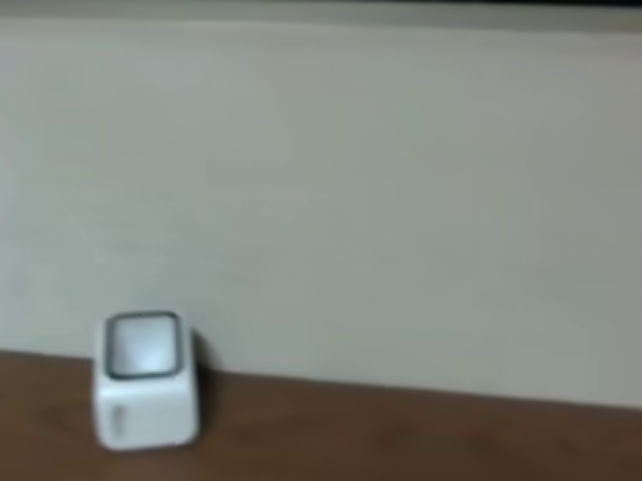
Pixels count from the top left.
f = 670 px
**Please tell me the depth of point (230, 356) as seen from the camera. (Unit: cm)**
Approximately 70.9 cm

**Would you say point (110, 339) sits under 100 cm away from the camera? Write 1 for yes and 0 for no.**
1

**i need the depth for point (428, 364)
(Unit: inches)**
Approximately 26.8 in

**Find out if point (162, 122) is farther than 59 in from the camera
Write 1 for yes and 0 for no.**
0

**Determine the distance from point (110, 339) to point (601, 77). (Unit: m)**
Approximately 0.485 m

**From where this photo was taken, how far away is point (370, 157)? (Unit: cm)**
Approximately 60.5 cm

